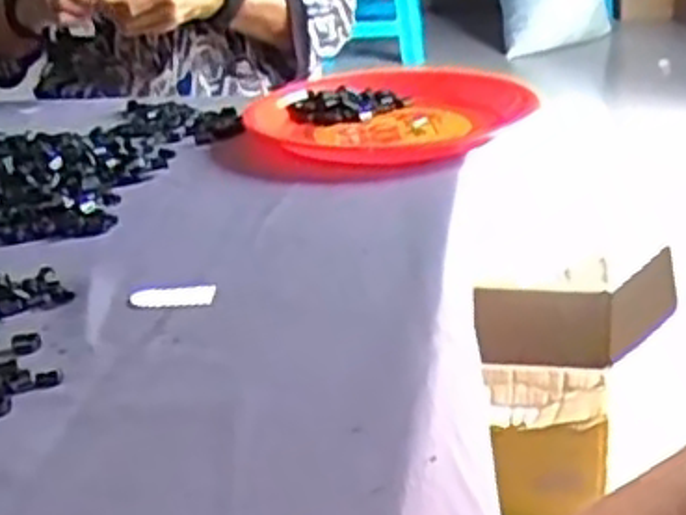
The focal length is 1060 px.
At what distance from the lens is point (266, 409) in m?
0.535

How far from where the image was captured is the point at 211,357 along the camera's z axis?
594 millimetres

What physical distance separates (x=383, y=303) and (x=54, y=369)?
196mm

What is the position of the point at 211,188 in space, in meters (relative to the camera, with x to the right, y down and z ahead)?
(-0.106, -0.056, 0.864)

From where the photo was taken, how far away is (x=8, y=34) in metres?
1.183

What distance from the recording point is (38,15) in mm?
1122

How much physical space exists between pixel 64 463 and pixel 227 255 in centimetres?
24.8

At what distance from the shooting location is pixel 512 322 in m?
1.101

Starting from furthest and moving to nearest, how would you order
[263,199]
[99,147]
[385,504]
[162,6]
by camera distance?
[162,6]
[99,147]
[263,199]
[385,504]

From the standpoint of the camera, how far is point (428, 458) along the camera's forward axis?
498 mm

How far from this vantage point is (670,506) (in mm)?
350

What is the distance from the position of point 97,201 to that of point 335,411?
357 millimetres

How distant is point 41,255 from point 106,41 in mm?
568

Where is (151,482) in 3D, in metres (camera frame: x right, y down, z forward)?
(-0.086, 0.101, 0.484)

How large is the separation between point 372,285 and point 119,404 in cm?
19.6

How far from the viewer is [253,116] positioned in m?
0.981

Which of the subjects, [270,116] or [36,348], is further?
[270,116]

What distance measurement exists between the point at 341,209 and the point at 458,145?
14.2cm

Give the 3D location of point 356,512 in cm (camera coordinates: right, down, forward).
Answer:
(0.6, 10.9, 45.4)

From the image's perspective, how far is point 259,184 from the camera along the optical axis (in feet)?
2.796

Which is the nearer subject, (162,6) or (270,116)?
(270,116)

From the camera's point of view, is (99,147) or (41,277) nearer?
(41,277)

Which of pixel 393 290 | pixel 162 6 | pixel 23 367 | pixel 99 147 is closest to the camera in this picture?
pixel 23 367
